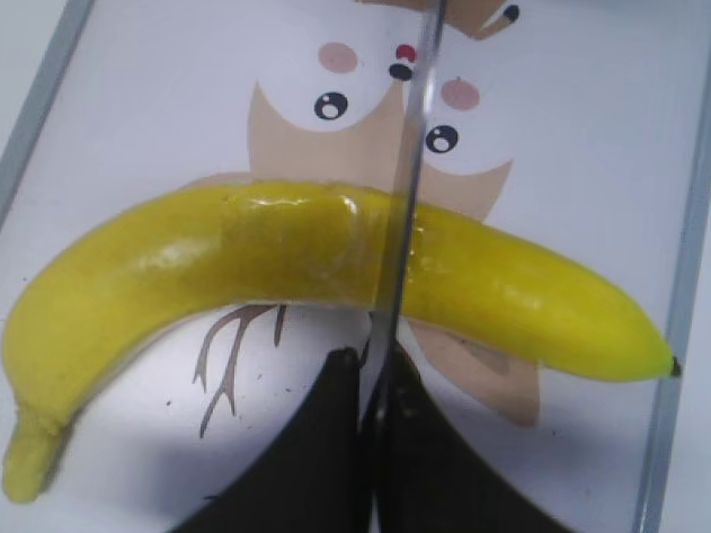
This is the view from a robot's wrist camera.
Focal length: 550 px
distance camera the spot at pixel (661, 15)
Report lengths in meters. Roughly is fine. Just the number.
0.19
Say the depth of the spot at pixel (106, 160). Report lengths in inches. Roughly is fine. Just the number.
7
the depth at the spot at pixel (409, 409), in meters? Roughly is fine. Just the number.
0.09
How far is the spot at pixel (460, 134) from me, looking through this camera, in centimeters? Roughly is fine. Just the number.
18
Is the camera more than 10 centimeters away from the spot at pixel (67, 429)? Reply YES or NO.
YES
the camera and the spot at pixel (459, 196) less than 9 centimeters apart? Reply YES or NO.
NO
